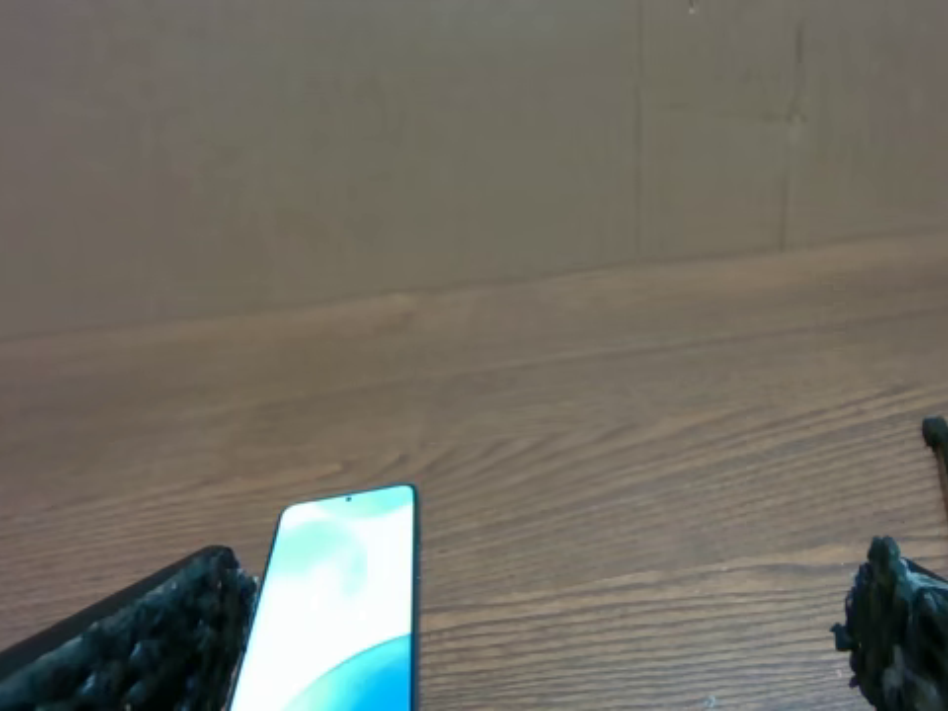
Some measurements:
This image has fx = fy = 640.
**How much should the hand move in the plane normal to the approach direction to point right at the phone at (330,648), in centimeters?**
Left 9.8 cm and down 16.4 cm.

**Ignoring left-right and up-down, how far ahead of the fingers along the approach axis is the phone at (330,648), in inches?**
Approximately 4.8 in.

